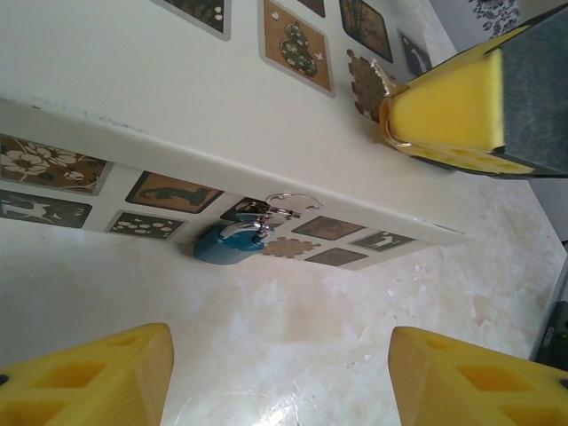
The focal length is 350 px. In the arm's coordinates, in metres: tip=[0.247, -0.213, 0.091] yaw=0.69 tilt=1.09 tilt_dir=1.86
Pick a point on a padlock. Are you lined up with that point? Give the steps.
Padlock: at (227, 245)
Going straight down, the gripper lands at: (170, 364)
Gap right in the image: about 0.004 m
Gap up in the image: about 0.044 m
Image right, in the arm's axes = (cos(yaw), sin(yaw)) = (cos(0.69), sin(0.69)) = (0.771, 0.637)
Image up, in the arm's axes = (-sin(yaw), cos(yaw)) = (-0.637, 0.771)
Move = gap right * image right + gap up * image up = 0.004 * (0.771, 0.637) + 0.044 * (-0.637, 0.771) = (-0.025, 0.036) m
Goal = tip + move = (0.247, -0.213) + (-0.025, 0.036) = (0.222, -0.177) m
Distance to move = sqrt((-0.025)^2 + 0.036^2) = 0.044 m
Lined up (within 0.02 m)? 0.044 >= 0.02, so no
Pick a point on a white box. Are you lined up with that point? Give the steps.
White box: at (177, 98)
Going straight down, the gripper lands at: (170, 364)
Gap right in the image: about -0.041 m
Gap up in the image: about 0.059 m
Image right, in the arm's axes = (cos(yaw), sin(yaw)) = (cos(0.69), sin(0.69)) = (0.771, 0.637)
Image up, in the arm's axes = (-sin(yaw), cos(yaw)) = (-0.637, 0.771)
Move = gap right * image right + gap up * image up = -0.041 * (0.771, 0.637) + 0.059 * (-0.637, 0.771) = (-0.069, 0.019) m
Goal = tip + move = (0.247, -0.213) + (-0.069, 0.019) = (0.178, -0.194) m
Distance to move = sqrt((-0.069)^2 + 0.019^2) = 0.072 m
Lined up (within 0.02 m)? 0.072 >= 0.02, so no
